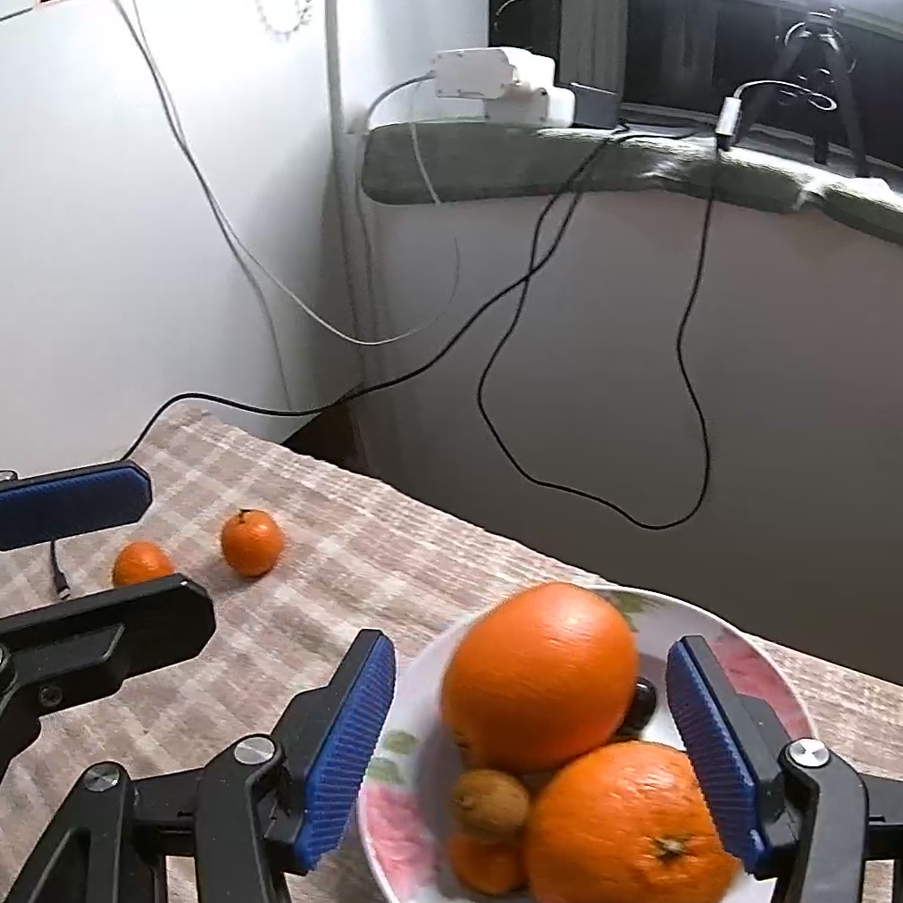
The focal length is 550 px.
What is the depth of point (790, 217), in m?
0.345
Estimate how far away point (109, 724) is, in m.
0.208
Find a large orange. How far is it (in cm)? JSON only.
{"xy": [539, 679], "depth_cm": 17.0}
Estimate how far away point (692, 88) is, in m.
0.882
